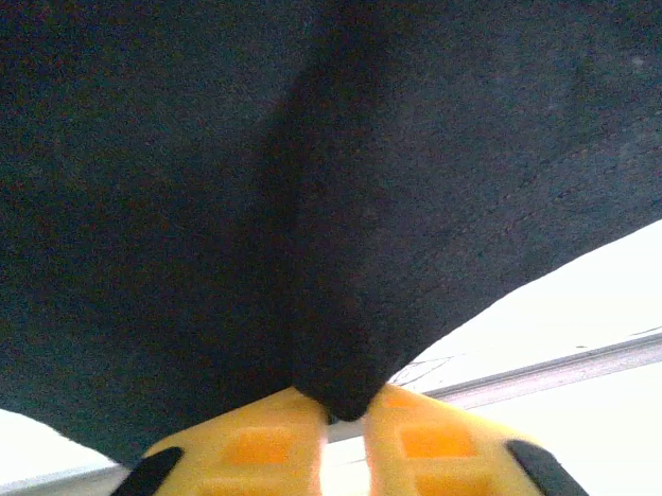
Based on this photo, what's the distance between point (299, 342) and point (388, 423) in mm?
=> approximately 33 millimetres
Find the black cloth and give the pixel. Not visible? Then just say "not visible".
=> (333, 310)
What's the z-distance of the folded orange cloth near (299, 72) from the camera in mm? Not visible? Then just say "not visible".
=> not visible
